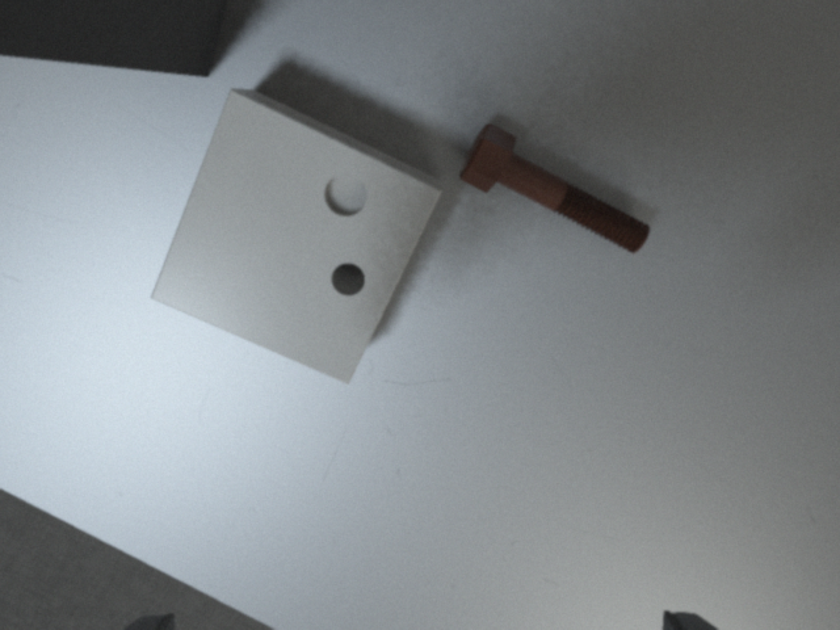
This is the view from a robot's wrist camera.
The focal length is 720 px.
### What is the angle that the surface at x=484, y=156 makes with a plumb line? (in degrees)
Around 89°

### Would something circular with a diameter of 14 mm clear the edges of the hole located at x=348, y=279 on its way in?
Nope

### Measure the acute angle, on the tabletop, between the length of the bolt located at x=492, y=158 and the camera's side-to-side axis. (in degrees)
Around 27°

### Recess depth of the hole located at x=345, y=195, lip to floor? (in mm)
Around 3 mm

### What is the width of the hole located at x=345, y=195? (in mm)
Around 12 mm

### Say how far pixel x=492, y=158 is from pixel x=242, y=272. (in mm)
Around 76 mm

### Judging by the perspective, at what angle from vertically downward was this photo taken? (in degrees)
Around 17°

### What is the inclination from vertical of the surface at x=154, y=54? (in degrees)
Around 0°

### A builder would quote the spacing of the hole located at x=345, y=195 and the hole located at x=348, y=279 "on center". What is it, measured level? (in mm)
Around 23 mm

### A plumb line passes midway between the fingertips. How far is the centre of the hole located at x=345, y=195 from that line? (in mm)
Around 70 mm

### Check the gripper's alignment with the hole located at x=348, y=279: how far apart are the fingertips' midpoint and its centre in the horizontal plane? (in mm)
Around 48 mm

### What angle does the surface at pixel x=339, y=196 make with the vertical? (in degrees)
Around 90°

